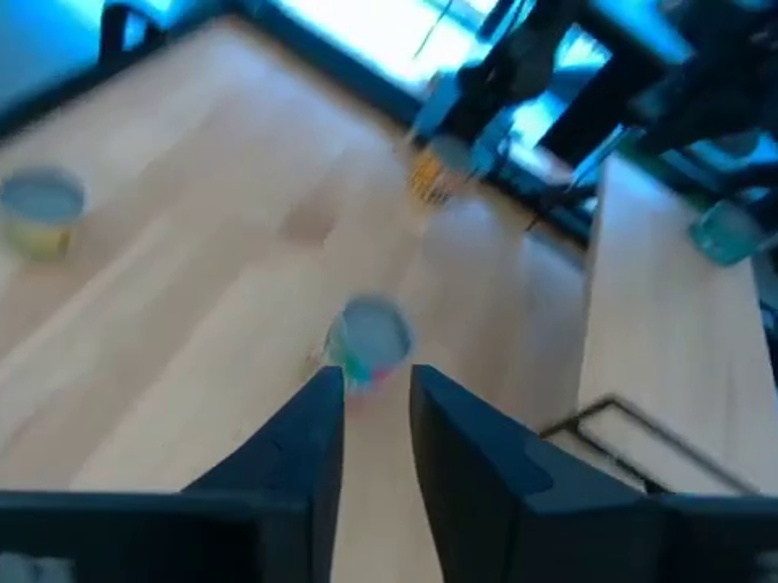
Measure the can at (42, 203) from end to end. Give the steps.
Actual span ~ 7.8 cm
Opposite edges: (42, 167), (42, 259)
Span in pixels = 259 - 167 = 92 px
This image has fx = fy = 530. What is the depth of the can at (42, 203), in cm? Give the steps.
Depth = focal length * actual span / span in pixels = 530 * 7.8 / 92 = 44.9 cm
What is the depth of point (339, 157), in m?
0.655
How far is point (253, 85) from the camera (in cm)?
66.9
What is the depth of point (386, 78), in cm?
77.6
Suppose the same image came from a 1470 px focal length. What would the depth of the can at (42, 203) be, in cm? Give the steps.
Depth = focal length * actual span / span in pixels = 1470 * 7.8 / 92 = 124.6 cm
